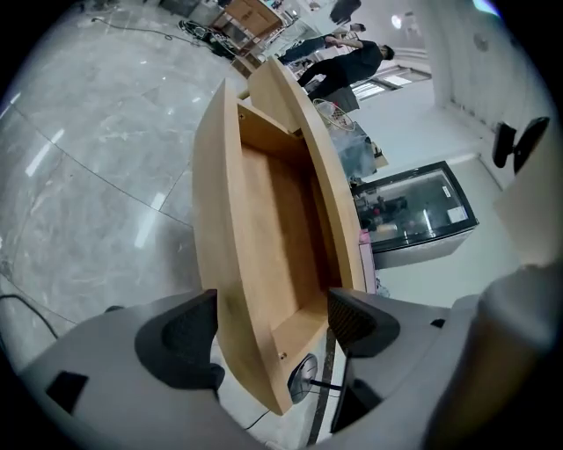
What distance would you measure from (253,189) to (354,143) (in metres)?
1.50

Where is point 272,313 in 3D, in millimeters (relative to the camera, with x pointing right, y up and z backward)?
(-11, -138, -183)

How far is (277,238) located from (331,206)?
0.10 meters

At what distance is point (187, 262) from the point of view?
1.247 feet

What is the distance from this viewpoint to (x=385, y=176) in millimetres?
1330

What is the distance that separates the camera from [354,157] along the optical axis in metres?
1.29

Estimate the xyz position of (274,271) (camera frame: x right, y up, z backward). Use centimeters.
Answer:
(-0.8, -7.5, -20.6)

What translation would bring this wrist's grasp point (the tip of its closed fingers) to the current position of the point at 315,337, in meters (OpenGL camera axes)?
(0.041, -0.100, -0.036)

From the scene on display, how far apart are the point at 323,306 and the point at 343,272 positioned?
0.342ft

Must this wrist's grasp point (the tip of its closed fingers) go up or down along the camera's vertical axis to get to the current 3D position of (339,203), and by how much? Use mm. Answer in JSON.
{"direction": "up", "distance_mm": 85}

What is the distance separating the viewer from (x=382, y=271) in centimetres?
116.7

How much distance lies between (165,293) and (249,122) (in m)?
0.49

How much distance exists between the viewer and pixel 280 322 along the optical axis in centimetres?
18.8

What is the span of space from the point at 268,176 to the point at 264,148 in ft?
0.19

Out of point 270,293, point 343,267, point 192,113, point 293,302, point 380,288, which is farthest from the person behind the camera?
point 380,288

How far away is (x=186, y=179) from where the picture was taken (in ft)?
1.41

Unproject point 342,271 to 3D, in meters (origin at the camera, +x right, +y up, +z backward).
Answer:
(0.086, -0.064, -0.166)

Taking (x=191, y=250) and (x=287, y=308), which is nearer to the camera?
(x=287, y=308)

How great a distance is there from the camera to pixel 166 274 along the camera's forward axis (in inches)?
12.56

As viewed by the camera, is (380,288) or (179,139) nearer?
(179,139)

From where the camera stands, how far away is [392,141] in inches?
55.25

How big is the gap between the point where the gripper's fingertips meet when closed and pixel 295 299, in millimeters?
141

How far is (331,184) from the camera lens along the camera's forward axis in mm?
175

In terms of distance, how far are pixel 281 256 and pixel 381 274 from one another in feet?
4.94

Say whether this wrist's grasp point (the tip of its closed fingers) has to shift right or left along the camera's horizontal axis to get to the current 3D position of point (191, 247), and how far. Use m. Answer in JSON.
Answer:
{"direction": "left", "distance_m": 0.309}

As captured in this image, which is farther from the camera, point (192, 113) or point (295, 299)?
point (192, 113)

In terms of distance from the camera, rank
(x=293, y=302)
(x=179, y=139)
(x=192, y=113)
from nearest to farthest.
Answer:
(x=293, y=302), (x=179, y=139), (x=192, y=113)
